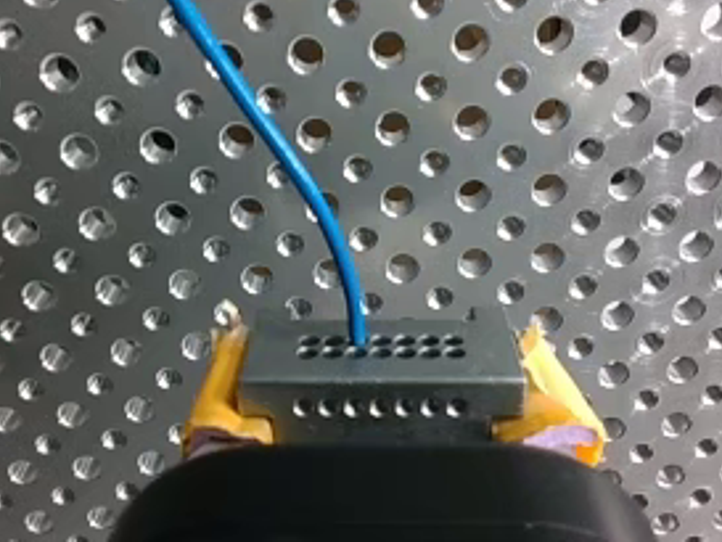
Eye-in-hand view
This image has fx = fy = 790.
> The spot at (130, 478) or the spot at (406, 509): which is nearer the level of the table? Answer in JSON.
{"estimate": "spot at (130, 478)"}
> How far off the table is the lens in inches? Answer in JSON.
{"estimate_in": 7.7}
